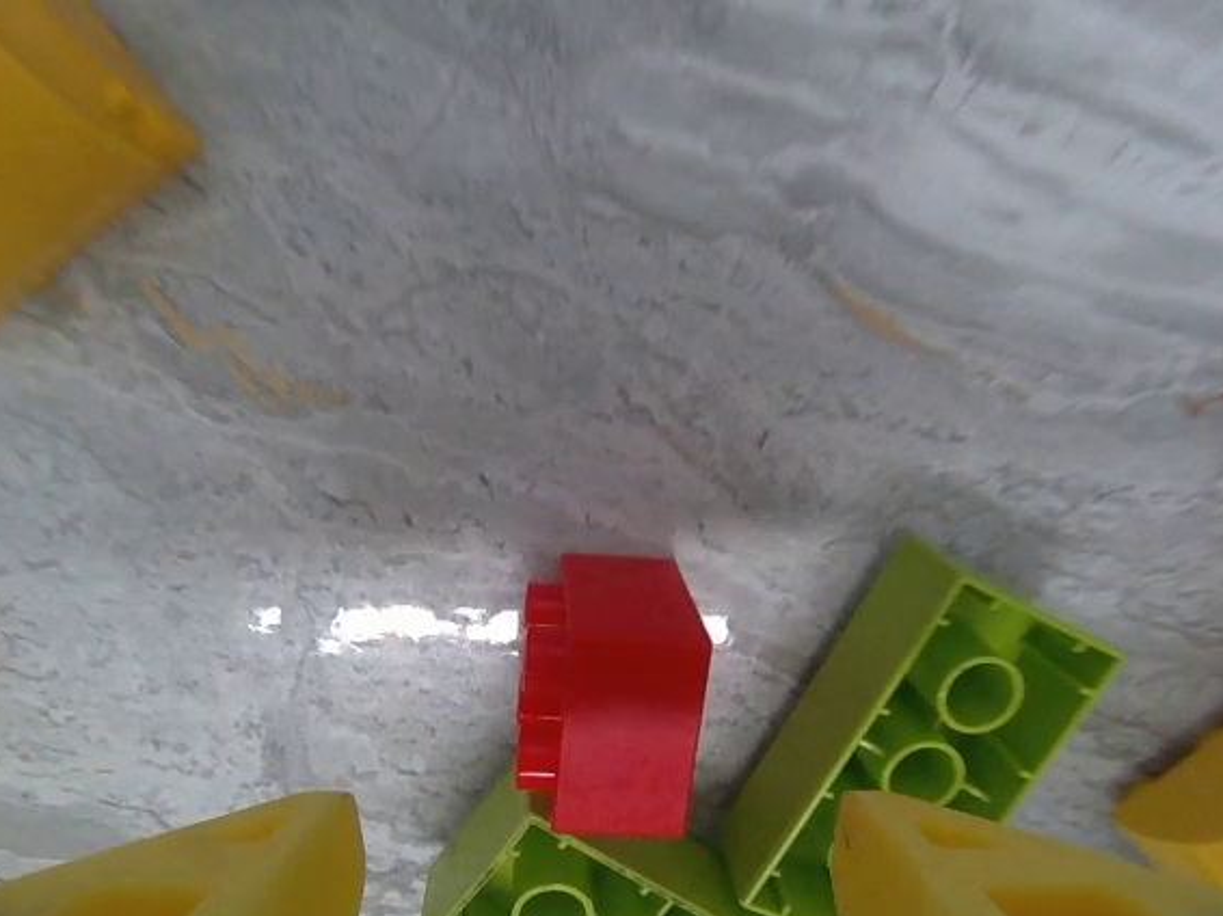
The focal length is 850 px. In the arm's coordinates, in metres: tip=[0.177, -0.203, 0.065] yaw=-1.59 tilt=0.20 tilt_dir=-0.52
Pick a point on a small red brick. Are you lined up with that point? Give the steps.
Small red brick: at (614, 690)
Where the gripper would land: (582, 741)
Offset right in the image ≈ 0.005 m
Offset up in the image ≈ 0.007 m
Image right, in the arm's axes = (cos(yaw), sin(yaw)) = (cos(-1.59), sin(-1.59)) = (-0.019, -1.000)
Image up, in the arm's axes = (-sin(yaw), cos(yaw)) = (1.000, -0.019)
Move = offset right · image right + offset up · image up = 0.005 · (-0.019, -1.000) + 0.007 · (1.000, -0.019) = (0.007, -0.005) m
Target = tip + move = (0.177, -0.203) + (0.007, -0.005) = (0.184, -0.208) m
Distance to move = √(0.007² + (-0.005)²) = 0.009 m
Lined up (within 0.02 m)? 0.009 < 0.02, so yes
